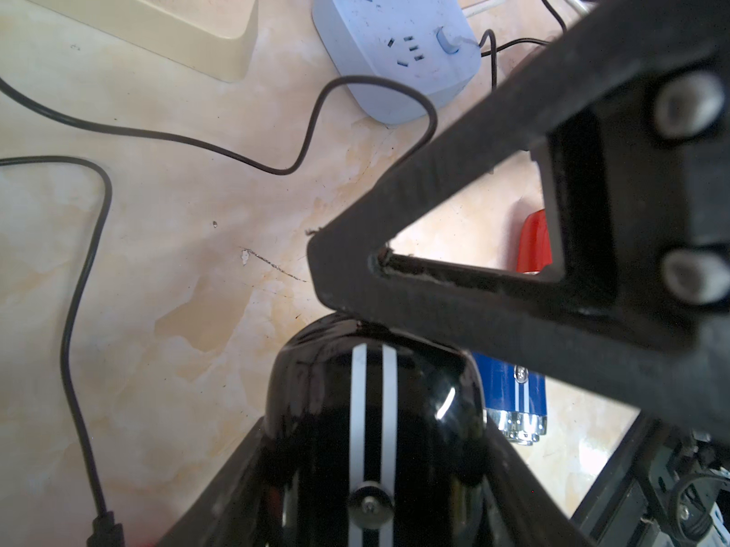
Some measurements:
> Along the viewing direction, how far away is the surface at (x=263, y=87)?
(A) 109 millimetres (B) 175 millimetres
B
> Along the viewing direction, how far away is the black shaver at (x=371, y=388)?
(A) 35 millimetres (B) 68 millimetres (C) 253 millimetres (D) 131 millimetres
B
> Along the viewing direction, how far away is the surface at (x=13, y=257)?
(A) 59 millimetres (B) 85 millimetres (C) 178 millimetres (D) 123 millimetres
D
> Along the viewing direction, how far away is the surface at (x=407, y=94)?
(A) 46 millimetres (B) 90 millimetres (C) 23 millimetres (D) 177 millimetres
D
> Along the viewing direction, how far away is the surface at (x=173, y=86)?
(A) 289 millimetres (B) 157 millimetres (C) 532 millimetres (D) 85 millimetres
B
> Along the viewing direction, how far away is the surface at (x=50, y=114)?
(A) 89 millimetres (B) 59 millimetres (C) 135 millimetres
C
